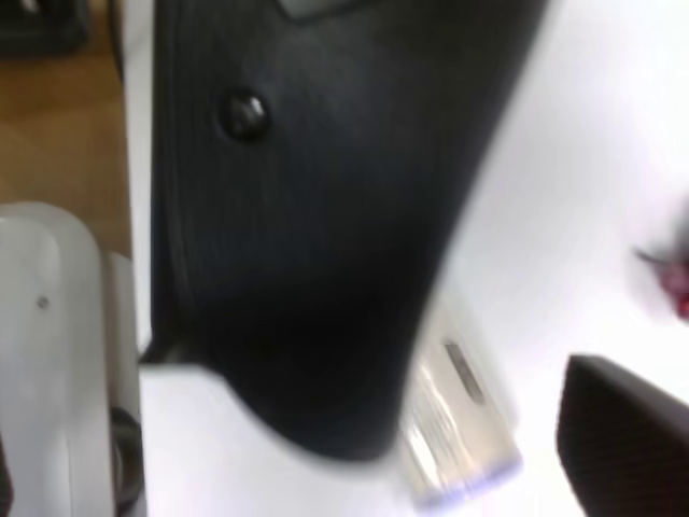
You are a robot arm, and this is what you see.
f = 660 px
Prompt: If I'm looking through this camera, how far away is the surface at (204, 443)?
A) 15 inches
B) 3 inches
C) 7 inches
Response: A)

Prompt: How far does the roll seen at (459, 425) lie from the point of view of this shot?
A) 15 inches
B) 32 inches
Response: A)

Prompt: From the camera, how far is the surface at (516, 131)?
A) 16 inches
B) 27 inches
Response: A)

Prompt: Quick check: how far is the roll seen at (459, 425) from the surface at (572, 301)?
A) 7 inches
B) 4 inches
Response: B)

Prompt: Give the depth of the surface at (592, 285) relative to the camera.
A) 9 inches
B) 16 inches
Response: B)

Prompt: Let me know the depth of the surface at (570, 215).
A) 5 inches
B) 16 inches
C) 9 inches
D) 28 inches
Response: B)

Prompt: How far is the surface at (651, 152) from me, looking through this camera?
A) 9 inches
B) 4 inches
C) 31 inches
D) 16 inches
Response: D)

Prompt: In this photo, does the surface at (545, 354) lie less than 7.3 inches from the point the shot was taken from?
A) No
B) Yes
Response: A)

